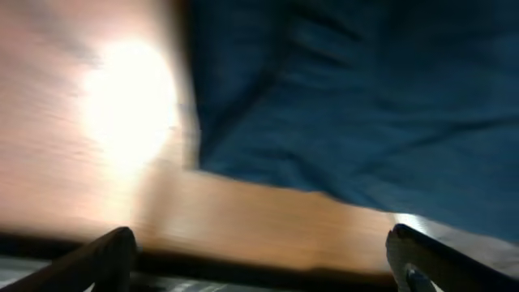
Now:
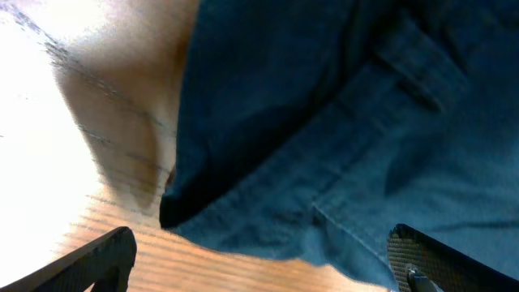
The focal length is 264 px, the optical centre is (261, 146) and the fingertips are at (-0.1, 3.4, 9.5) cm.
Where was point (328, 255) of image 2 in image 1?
[311, 181]
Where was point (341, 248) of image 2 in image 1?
[321, 176]
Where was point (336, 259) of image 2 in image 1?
[320, 185]
